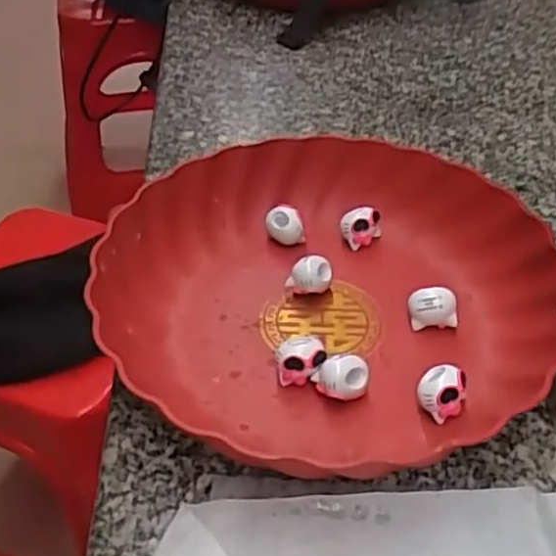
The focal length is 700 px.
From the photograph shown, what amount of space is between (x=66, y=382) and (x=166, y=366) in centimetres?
34.3

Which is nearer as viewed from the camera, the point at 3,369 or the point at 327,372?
the point at 327,372

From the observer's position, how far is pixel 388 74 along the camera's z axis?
0.649 m

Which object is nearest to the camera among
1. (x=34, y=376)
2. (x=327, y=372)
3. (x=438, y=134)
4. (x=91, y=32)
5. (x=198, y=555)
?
(x=198, y=555)

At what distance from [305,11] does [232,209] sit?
383mm

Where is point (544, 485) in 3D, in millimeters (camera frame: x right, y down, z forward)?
(124, 96, 322)

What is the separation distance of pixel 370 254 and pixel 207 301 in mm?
114

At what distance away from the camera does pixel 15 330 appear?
0.694 m

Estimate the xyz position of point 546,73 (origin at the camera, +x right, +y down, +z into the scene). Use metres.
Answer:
(0.246, -0.187, 0.642)

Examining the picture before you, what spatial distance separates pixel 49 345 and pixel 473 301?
44.3 cm

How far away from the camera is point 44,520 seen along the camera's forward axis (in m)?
1.340

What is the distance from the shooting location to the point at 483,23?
0.731m

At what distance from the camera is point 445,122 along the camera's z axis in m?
0.580

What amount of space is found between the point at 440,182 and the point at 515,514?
0.216 metres

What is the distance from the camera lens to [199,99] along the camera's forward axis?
60.7 centimetres

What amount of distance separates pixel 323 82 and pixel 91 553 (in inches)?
18.30

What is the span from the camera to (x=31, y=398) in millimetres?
679

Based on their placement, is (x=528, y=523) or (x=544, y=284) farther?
(x=544, y=284)

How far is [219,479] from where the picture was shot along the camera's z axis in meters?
0.323

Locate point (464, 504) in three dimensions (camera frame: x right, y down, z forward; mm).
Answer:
(82, 99, 303)

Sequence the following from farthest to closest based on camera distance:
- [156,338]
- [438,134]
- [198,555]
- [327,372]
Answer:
1. [438,134]
2. [156,338]
3. [327,372]
4. [198,555]

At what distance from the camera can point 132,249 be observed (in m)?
0.402

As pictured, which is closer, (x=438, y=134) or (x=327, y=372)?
(x=327, y=372)
